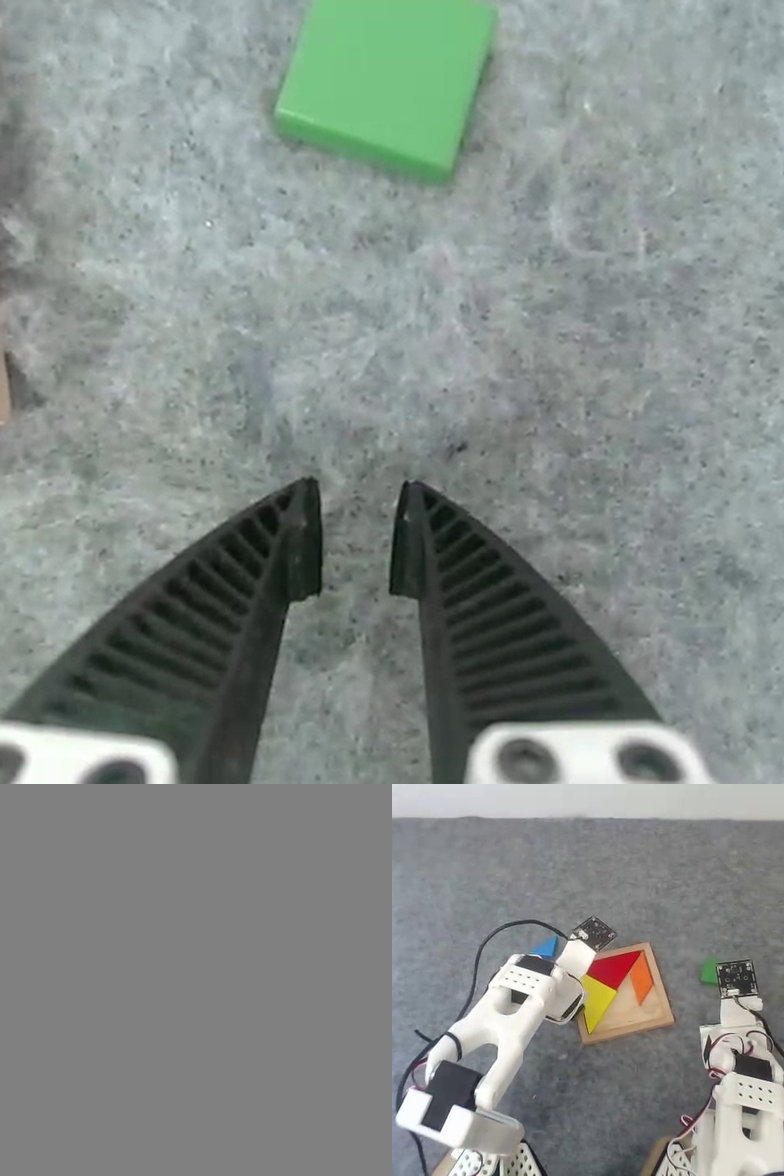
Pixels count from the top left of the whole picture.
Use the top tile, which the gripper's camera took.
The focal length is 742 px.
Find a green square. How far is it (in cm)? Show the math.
Position in the image: (387, 76)
Edges: (297, 40), (473, 96)
Size in the image = √((473 − 297)² + (96 − 40)²) = 185 px
True size ≈ 3.5 cm
Depth = focal length × true size / size in the image = 742 × 3.5 / 185 = 14.0 cm
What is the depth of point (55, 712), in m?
0.077
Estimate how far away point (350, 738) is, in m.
0.141
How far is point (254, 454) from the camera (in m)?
0.143
